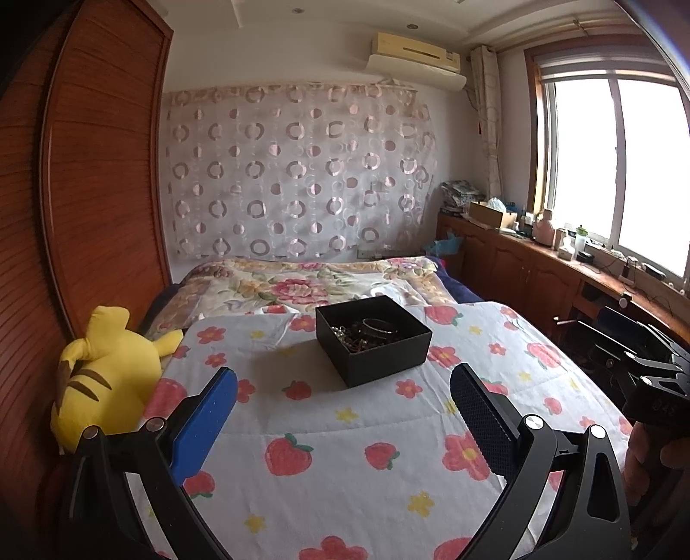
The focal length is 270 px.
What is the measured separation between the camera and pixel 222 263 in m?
1.350

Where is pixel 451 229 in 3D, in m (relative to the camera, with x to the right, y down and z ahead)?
(0.920, -0.548, 2.111)

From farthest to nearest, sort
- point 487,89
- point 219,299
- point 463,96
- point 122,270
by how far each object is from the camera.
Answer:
point 463,96 → point 487,89 → point 219,299 → point 122,270

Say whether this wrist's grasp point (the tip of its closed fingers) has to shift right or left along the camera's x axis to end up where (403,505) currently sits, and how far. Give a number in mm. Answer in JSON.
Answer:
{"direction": "right", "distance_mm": 54}

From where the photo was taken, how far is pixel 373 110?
1.793 meters

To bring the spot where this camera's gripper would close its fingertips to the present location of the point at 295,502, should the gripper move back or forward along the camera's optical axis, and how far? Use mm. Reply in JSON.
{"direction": "forward", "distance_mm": 53}

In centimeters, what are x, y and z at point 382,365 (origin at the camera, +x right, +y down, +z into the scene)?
(4.9, 9.3, 33.2)

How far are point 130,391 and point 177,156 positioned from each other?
78.36 inches

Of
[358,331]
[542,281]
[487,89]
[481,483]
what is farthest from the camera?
[487,89]

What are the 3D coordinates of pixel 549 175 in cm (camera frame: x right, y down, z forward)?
(162.1, -92.9, 147.1)

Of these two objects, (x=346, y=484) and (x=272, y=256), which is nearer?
(x=346, y=484)

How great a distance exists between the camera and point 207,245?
2.002m

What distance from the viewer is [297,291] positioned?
1.210 m

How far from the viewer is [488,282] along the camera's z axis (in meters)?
1.709

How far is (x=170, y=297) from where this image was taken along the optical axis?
3.375 ft

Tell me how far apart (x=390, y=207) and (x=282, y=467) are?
219.6 cm

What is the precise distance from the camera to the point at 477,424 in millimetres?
81

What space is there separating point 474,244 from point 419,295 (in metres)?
1.001

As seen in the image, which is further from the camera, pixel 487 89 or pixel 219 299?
pixel 487 89

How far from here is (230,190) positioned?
6.105ft

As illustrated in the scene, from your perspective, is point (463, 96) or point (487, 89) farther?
point (463, 96)

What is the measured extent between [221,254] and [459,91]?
2.665m

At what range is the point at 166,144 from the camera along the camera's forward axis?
1.550 m

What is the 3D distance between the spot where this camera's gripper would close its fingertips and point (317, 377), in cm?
23.3

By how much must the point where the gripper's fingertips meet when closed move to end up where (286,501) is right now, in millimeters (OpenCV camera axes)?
(-53, 156, 53)

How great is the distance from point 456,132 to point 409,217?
38.91 inches

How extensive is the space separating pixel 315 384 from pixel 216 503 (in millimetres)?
200
